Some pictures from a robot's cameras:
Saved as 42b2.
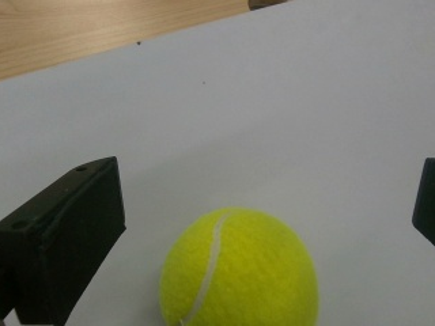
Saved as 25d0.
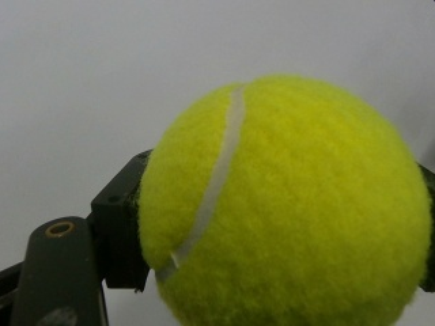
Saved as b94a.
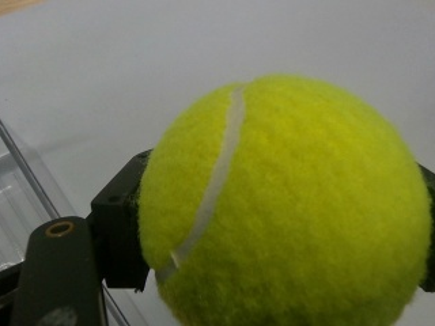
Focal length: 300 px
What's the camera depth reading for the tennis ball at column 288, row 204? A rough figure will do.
2 in
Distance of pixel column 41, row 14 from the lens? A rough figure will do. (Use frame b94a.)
10 in
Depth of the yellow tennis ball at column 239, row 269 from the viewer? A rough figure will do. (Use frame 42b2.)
4 in
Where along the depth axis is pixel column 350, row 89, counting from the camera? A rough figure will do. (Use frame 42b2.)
9 in
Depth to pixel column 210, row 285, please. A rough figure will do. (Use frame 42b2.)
4 in
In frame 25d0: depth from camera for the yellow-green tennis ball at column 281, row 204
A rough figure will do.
2 in
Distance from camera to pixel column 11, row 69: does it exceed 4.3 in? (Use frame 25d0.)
yes
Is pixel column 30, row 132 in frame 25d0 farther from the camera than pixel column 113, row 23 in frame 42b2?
no
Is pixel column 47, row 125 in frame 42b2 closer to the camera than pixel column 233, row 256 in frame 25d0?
no
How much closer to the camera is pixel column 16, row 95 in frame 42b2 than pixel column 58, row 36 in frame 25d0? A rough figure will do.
1 in
